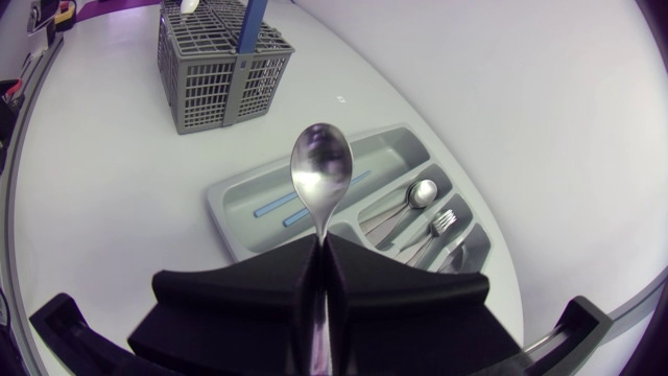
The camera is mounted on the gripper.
From the camera, how far is the spot at (217, 114)? The camera is 287 mm from the spot at (217, 114).
Which is closer to the camera if you compare the spoon located at (321, 172) and the spot at (309, 63)? The spoon located at (321, 172) is in front.
Say the depth of the spot at (479, 33). About 422 mm.
How much is the distance from the spot at (139, 157) to the spoon located at (321, 172)? Just about 256 mm.
Let me know the depth of the spot at (304, 268). The spot at (304, 268) sits about 60 mm away.
For this image, determine the depth of the spot at (197, 147). Roughly 270 mm.
